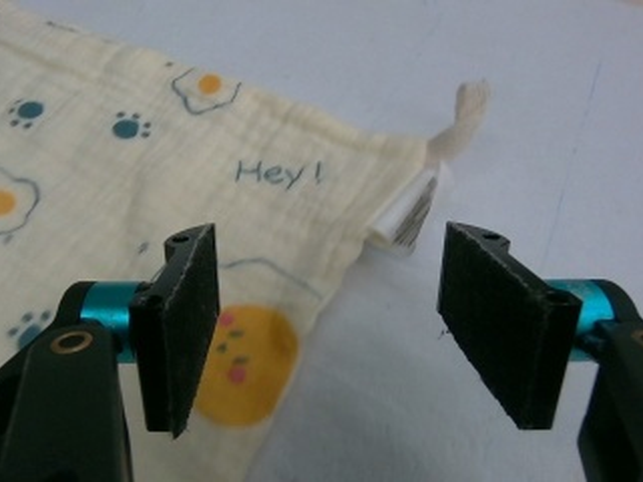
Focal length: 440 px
<question>Guess how far the surface at (15, 37) is from the lens.
[A] 77 cm
[B] 20 cm
[C] 152 cm
[D] 39 cm</question>
<answer>B</answer>
<question>Farther one, the surface at (153, 69) or the surface at (51, 316)?
[A] the surface at (153, 69)
[B] the surface at (51, 316)</question>
<answer>A</answer>
<question>Give me the range from the camera to the surface at (151, 43).
[A] 30 cm
[B] 20 cm
[C] 70 cm
[D] 46 cm</question>
<answer>B</answer>
<question>Along the viewing direction, how far away is the white label at pixel (406, 215)?
[A] 15 cm
[B] 9 cm</question>
<answer>A</answer>
<question>What's the camera's distance to the surface at (404, 326)?
[A] 13 cm
[B] 19 cm</question>
<answer>A</answer>
<question>Can you tell if the surface at (256, 354) is more than 30 cm away from the camera?
[A] No
[B] Yes</question>
<answer>A</answer>
<question>Looking at this photo, what's the depth of the surface at (226, 316)?
[A] 20 cm
[B] 13 cm</question>
<answer>B</answer>
